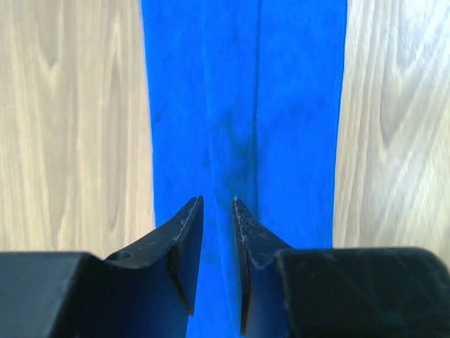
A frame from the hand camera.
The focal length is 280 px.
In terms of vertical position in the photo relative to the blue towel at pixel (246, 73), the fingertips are further down.
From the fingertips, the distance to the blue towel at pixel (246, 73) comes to 4in.
